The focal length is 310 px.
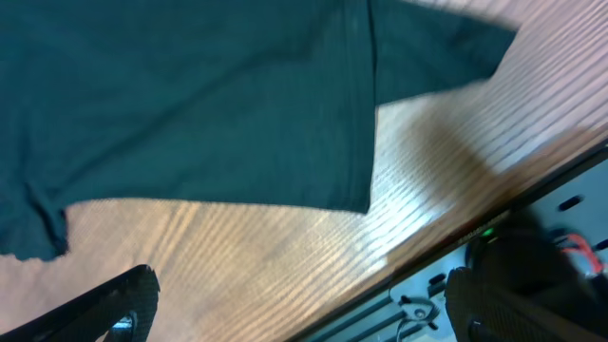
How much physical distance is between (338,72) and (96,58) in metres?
0.244

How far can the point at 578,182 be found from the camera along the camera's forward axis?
0.739 feet

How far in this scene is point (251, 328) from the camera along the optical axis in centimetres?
37.7

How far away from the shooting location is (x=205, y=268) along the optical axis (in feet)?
1.193

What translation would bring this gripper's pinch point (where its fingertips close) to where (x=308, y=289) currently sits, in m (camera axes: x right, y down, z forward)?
(0.008, 0.095, 0.240)

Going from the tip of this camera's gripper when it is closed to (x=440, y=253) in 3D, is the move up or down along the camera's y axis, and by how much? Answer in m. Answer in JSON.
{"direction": "down", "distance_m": 0.026}

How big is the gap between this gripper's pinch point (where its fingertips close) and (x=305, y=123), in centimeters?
19.5

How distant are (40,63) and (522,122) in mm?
464

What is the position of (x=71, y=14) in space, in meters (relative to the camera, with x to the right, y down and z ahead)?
(-0.224, -0.151, 0.298)

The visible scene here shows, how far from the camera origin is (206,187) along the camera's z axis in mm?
324

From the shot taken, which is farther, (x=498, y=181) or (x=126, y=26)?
(x=126, y=26)

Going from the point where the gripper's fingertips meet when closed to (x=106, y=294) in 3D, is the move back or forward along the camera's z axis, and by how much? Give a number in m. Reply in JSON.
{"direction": "back", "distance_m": 0.023}

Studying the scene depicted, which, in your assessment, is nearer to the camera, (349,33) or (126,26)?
(349,33)

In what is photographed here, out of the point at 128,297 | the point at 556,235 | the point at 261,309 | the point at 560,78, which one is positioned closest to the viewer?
the point at 128,297

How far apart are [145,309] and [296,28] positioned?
0.751 ft

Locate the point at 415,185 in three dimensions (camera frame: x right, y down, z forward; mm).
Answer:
(99, 14, 268)

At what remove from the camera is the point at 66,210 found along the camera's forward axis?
39.5 centimetres

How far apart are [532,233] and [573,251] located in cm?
3.1

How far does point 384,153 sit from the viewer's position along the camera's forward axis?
266 millimetres

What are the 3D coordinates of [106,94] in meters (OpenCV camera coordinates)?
(-0.202, -0.078, 0.317)

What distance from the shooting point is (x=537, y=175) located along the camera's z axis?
0.231 metres

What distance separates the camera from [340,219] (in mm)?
298

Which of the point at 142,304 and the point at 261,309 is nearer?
the point at 142,304

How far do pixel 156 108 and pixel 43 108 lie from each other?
0.498 ft

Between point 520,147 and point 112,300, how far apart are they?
0.274m

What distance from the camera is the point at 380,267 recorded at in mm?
288

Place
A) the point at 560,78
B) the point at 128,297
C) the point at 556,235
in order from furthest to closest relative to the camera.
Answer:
the point at 556,235 > the point at 560,78 > the point at 128,297
